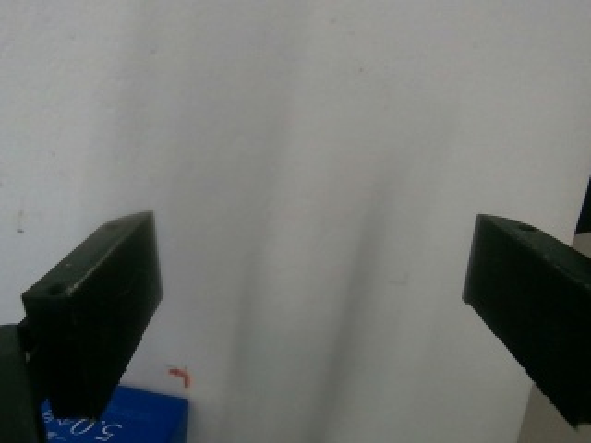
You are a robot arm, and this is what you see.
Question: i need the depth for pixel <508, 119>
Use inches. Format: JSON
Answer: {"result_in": 5.9}

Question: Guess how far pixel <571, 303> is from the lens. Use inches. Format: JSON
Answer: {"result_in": 2.8}

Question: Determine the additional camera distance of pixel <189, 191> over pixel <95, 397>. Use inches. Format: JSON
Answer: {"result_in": 3.4}

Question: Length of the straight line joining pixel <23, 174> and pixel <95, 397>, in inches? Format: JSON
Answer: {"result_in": 5.0}

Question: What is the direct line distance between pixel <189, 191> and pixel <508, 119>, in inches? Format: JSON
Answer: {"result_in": 4.9}

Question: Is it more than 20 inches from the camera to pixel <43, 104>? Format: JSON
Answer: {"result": false}

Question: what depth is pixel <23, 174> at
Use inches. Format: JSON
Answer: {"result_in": 6.3}

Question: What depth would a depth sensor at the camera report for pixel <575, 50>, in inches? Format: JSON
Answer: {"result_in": 5.7}

